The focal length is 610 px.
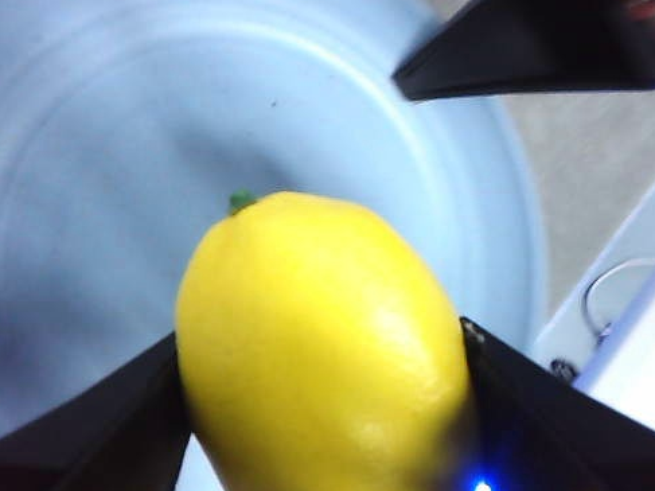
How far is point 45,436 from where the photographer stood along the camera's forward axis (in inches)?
3.49

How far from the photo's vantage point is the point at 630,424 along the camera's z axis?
93 mm

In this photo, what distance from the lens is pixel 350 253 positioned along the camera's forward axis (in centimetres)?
12.0

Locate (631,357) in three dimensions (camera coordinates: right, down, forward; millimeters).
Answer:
(178, 65, 363)

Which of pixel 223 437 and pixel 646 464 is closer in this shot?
pixel 646 464

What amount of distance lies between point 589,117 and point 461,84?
8.82 inches

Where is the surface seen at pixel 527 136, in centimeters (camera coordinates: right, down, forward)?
(12.5, -6.8, 37.9)

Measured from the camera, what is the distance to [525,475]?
0.11 metres

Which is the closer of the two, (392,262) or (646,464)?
(646,464)

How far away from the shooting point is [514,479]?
116mm

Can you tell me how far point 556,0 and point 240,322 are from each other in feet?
0.45

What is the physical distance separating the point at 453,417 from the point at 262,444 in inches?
1.43

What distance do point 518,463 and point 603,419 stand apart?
2.3cm

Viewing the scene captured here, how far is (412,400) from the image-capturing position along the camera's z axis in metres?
0.11

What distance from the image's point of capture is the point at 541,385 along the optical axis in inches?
4.40

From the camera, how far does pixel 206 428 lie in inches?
4.91

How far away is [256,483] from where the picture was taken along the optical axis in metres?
0.12

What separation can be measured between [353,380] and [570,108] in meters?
0.34

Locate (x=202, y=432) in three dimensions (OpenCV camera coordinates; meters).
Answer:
(-0.025, 0.038, 0.127)

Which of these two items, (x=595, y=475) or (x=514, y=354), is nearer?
(x=595, y=475)
